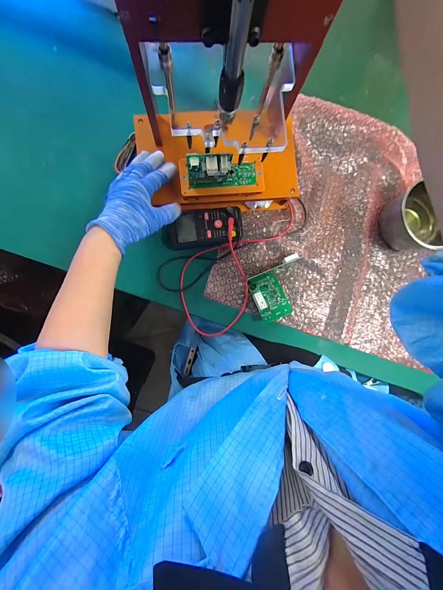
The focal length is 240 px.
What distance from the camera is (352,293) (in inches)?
16.89

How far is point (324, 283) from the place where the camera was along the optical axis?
44.4 cm

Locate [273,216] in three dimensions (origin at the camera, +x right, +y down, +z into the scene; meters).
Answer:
(0.094, -0.143, 0.436)

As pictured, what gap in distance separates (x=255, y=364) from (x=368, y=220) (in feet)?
1.089

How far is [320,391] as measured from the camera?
0.224 meters

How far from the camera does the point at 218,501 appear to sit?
0.516 ft

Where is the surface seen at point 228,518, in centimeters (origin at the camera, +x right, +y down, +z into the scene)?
(0.4, 14.2, 15.2)

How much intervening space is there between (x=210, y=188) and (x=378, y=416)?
0.333 m

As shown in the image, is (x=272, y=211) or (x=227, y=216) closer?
(x=227, y=216)

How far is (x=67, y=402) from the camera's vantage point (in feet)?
0.756

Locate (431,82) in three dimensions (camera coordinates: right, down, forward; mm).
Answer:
(121, -123, 139)

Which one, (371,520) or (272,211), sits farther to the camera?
(272,211)

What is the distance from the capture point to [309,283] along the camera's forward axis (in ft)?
1.448

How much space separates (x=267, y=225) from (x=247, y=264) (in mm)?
78

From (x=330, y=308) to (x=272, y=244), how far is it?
160 millimetres

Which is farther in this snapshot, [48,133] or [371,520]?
[48,133]

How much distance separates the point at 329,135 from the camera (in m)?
0.422

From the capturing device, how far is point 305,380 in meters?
0.243

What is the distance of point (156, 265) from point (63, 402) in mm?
245

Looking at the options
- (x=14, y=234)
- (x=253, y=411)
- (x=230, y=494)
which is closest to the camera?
(x=230, y=494)

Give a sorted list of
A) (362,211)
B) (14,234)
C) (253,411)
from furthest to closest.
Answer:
(362,211)
(14,234)
(253,411)

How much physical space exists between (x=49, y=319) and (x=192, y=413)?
0.197 m

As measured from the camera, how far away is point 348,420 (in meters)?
0.186
